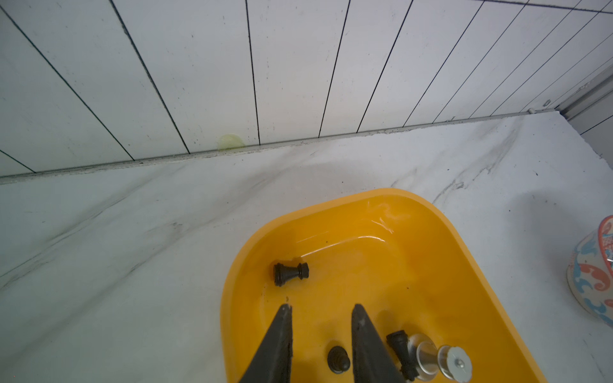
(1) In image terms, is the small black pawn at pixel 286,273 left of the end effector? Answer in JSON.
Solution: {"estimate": true}
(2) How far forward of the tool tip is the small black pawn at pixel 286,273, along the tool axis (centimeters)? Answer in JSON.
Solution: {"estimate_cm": 5.9}
